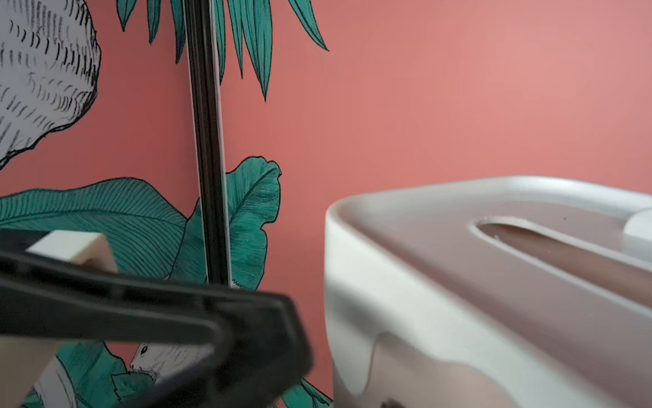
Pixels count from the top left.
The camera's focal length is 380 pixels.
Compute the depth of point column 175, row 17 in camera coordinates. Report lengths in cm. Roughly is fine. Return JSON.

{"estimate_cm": 61}

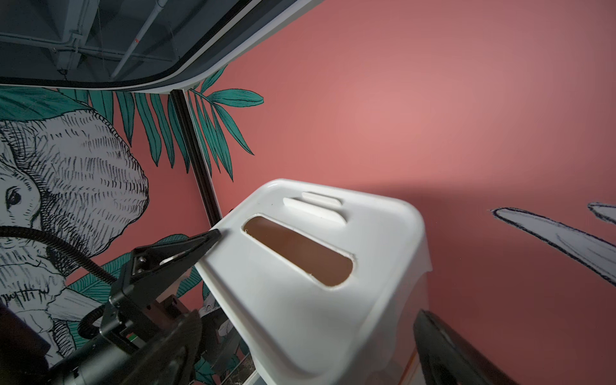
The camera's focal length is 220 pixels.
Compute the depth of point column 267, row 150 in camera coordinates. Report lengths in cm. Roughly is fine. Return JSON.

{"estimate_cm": 58}

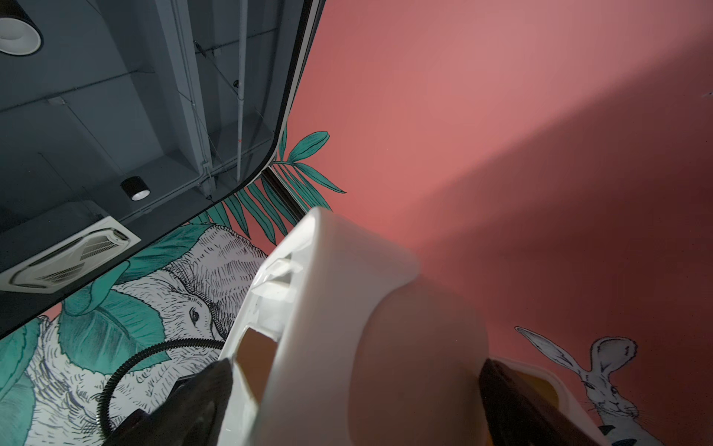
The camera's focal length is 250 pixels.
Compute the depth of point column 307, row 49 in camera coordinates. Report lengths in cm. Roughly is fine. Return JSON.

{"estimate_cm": 48}

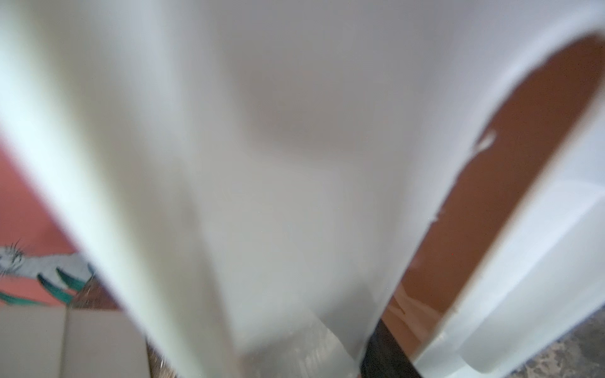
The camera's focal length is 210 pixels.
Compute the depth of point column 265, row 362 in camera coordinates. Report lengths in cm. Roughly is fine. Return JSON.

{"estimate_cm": 8}

